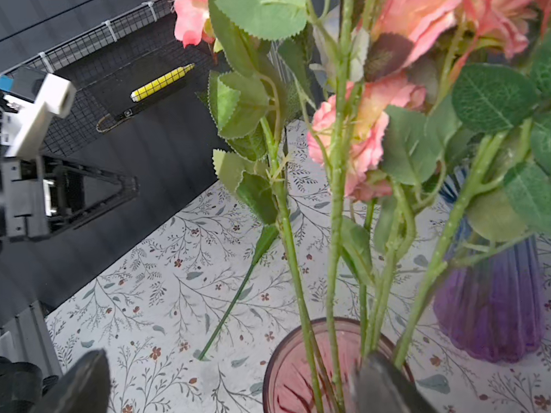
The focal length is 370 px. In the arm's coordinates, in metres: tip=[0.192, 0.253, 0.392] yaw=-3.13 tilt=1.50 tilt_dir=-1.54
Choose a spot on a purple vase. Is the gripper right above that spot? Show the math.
Purple vase: pixel (489, 314)
Spot straight below the gripper: below the image
Gap right in the image ≈ 0.184 m
Gap up in the image ≈ 0.186 m
Image right, in the arm's axes = (cos(yaw), sin(yaw)) = (cos(-3.13), sin(-3.13)) = (-1.000, -0.012)
Image up, in the arm's axes = (-sin(yaw), cos(yaw)) = (0.012, -1.000)
Move = gap right × image right + gap up × image up = 0.184 × (-1.000, -0.012) + 0.186 × (0.012, -1.000) = (-0.182, -0.188) m
Goal = tip + move = (0.192, 0.253) + (-0.182, -0.188) = (0.010, 0.065) m
Distance to move = √((-0.182)² + (-0.188)²) = 0.262 m
Lined up (within 0.02 m)? 0.262 ≥ 0.02, so no
